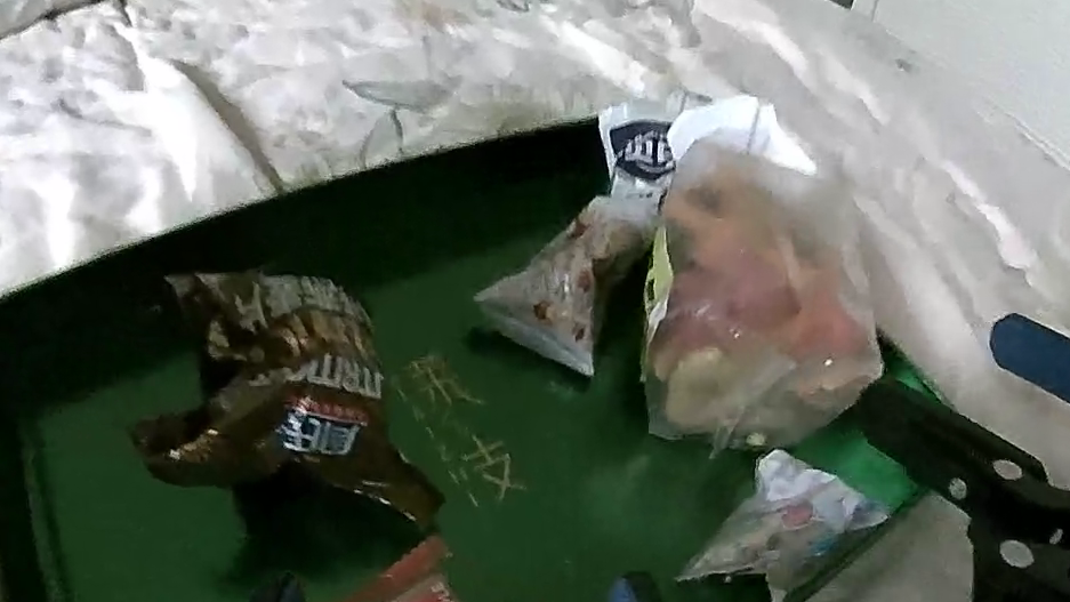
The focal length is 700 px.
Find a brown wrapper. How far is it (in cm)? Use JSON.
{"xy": [291, 376], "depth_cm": 17.0}
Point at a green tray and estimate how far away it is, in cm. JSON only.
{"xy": [120, 567], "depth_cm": 19.2}
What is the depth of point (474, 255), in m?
0.281
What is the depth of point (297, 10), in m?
0.468
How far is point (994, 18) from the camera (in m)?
0.835
